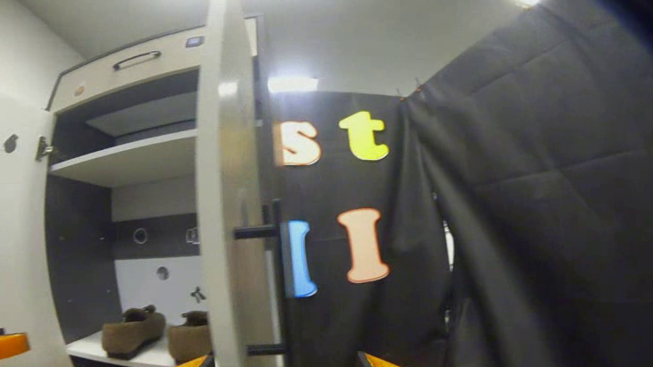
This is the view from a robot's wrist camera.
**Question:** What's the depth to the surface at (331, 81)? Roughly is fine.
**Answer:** Approximately 134 centimeters

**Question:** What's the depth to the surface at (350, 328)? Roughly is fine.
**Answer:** Approximately 94 centimeters

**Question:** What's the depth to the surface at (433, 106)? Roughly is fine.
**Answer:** Approximately 112 centimeters

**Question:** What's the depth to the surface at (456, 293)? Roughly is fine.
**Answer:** Approximately 94 centimeters

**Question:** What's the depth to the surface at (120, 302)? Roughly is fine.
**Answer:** Approximately 57 centimeters

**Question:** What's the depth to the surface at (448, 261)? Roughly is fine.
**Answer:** Approximately 101 centimeters

